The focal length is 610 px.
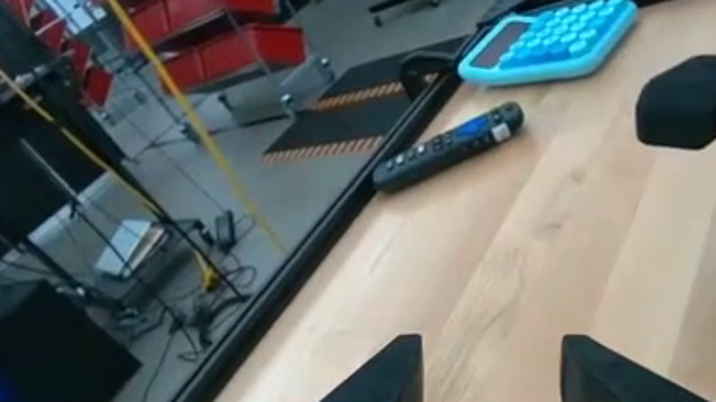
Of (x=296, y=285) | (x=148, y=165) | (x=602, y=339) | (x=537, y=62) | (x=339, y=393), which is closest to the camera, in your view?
(x=339, y=393)

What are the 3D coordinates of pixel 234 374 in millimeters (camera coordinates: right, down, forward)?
(-90, 129, 453)

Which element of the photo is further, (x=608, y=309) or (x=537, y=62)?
(x=537, y=62)

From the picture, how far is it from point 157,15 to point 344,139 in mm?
1666

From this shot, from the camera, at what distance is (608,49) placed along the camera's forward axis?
52.1 cm

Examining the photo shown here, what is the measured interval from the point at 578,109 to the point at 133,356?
2594mm

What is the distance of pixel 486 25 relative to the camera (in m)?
0.714

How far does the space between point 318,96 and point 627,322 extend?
4.152 metres

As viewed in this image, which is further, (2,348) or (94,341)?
(94,341)

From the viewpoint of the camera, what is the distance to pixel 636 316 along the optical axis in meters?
0.290

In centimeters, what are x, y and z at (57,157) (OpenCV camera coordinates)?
(-142.2, -19.3, 315.9)

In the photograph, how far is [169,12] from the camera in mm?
4195

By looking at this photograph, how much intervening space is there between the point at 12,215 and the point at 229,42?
176.0 centimetres

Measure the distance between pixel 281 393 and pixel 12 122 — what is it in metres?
3.024

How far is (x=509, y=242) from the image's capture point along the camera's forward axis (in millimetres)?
397

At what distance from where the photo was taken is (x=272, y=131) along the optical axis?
4.337 metres

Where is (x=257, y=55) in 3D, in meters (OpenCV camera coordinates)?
(-0.631, -0.932, 4.163)

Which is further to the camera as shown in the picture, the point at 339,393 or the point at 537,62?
the point at 537,62

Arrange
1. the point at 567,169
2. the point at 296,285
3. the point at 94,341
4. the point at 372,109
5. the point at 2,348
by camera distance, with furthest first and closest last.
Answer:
the point at 372,109 > the point at 94,341 > the point at 2,348 > the point at 296,285 > the point at 567,169

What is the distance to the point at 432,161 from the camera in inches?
20.42

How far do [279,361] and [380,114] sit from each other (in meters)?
3.098

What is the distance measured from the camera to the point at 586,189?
397 millimetres

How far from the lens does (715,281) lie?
0.279 m
